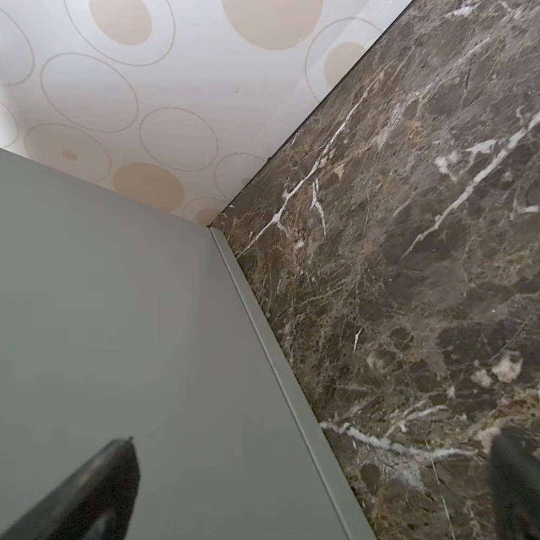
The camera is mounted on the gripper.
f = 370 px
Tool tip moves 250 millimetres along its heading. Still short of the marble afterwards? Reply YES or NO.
NO

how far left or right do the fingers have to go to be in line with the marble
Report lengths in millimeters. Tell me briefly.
For the marble: 123 millimetres right.

